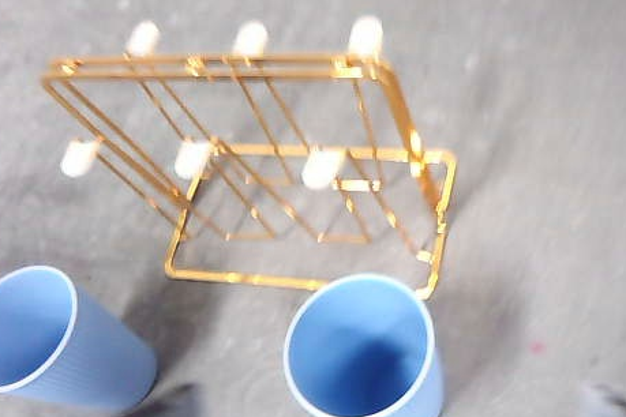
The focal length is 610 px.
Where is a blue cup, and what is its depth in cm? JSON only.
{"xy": [37, 340], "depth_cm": 43.0}
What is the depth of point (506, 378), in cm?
40.4
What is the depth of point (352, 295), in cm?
35.6
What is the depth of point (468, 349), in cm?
41.8
